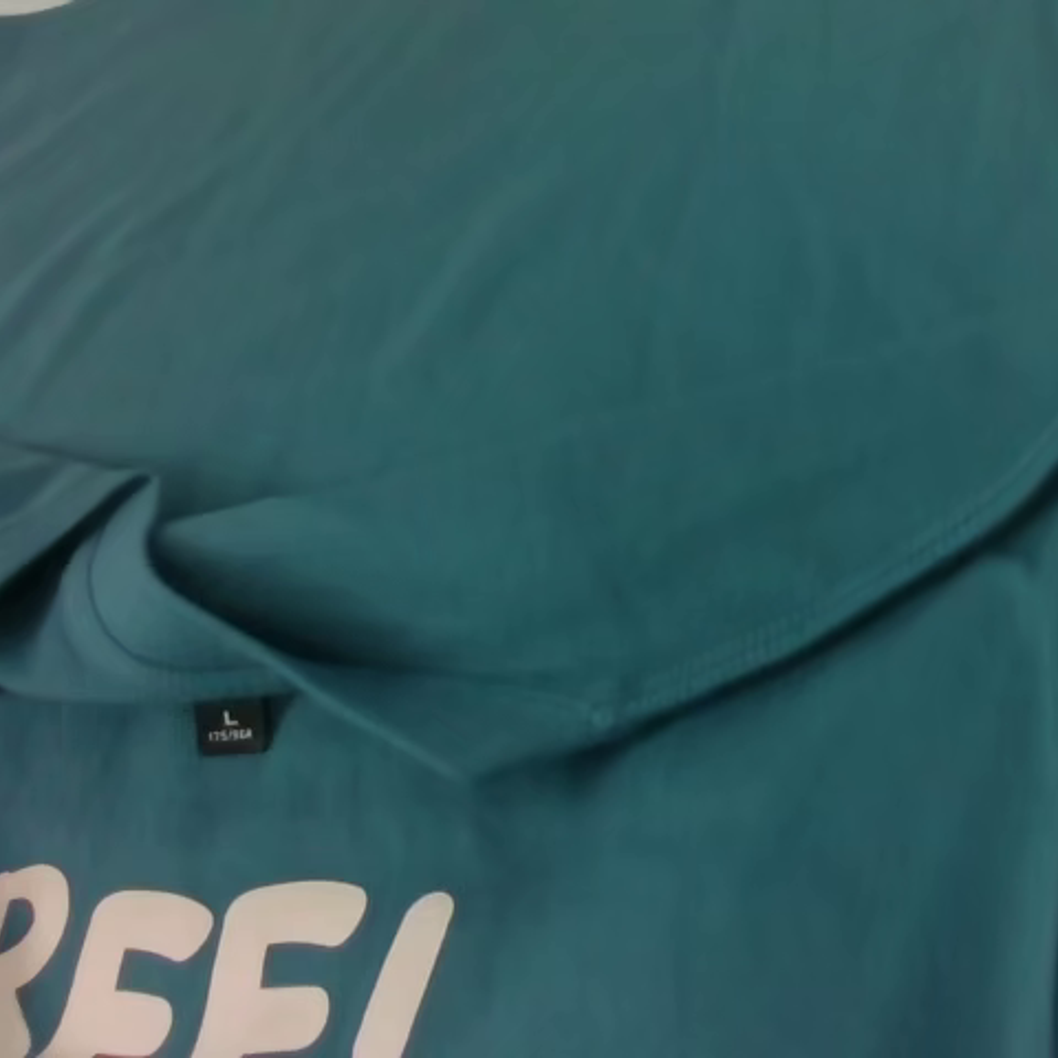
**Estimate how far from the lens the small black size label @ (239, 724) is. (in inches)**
Around 12.1 inches.

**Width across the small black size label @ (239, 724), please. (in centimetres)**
About 1.3 centimetres.

